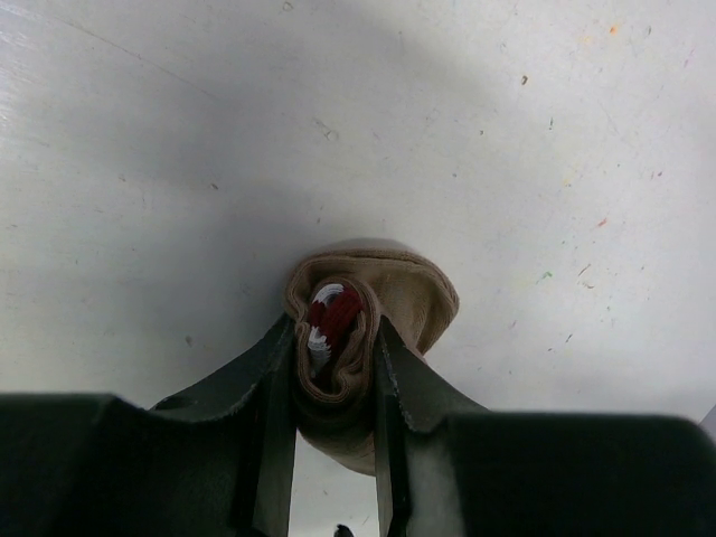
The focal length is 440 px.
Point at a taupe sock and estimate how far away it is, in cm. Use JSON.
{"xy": [398, 285], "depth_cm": 16.0}
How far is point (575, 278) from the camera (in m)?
0.233
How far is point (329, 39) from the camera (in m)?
0.113
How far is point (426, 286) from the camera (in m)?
0.166
